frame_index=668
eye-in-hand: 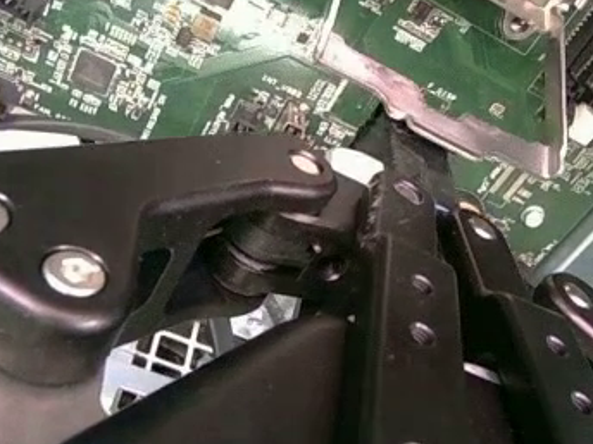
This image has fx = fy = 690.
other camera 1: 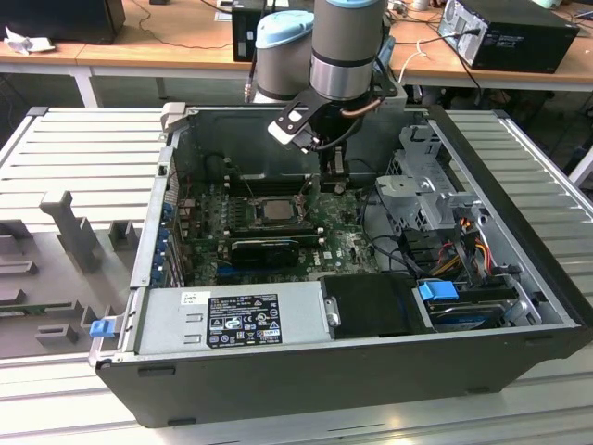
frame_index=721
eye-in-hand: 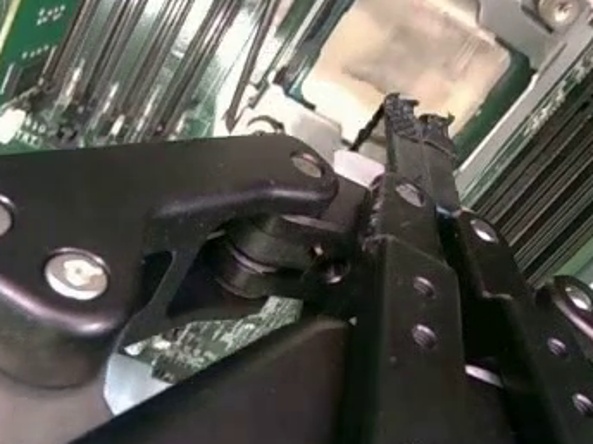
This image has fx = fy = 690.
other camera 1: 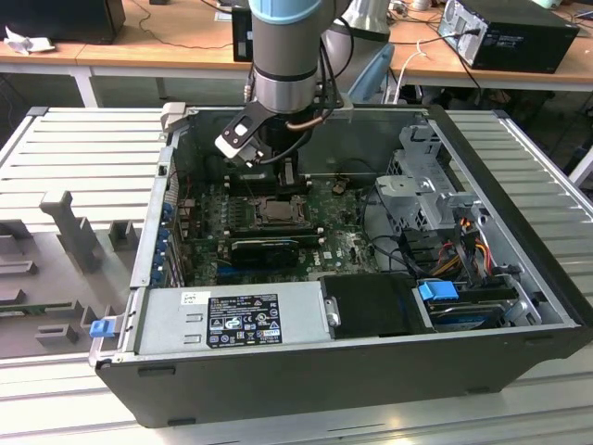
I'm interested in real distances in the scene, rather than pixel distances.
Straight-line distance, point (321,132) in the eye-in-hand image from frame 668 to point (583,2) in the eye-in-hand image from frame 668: 8.4 cm.
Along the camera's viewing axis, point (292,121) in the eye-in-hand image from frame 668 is 21.0 cm out.
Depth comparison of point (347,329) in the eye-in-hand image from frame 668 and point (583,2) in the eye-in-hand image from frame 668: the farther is point (583,2) in the eye-in-hand image from frame 668.
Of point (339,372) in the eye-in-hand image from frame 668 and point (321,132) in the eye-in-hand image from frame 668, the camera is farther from point (321,132) in the eye-in-hand image from frame 668.
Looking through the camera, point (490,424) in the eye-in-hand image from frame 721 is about 8.3 cm away.
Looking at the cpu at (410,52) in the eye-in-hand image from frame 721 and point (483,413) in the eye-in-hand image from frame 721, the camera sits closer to point (483,413) in the eye-in-hand image from frame 721.
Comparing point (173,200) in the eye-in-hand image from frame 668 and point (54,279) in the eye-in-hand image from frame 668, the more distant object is point (173,200) in the eye-in-hand image from frame 668.
